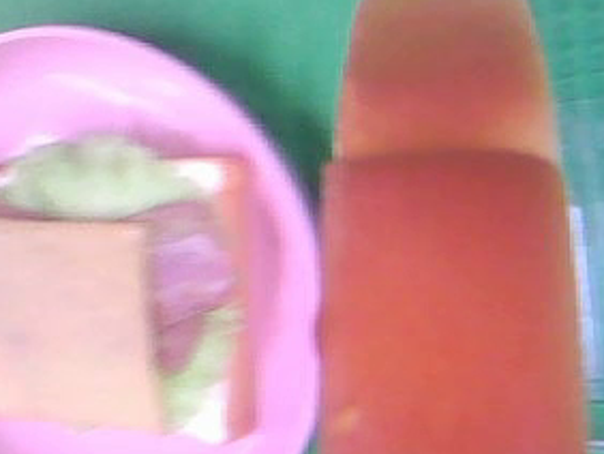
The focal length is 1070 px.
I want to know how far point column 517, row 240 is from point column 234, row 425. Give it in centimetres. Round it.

33 cm or so.

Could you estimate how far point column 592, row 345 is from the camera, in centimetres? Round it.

35 cm, roughly.

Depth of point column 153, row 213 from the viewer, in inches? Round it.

15 in or so.

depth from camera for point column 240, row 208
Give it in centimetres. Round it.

The depth is 39 cm.

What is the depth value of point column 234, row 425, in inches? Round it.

I'd say 16 in.

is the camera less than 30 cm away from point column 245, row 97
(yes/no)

No.

